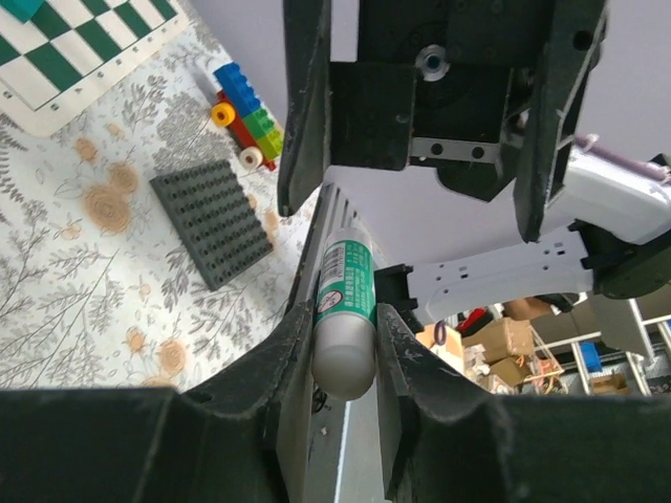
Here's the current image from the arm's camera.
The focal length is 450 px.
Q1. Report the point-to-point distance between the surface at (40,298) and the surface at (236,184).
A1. ~27.3 cm

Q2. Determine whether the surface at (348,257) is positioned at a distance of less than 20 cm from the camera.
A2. yep

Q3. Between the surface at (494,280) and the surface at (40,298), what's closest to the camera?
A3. That would be the surface at (40,298).

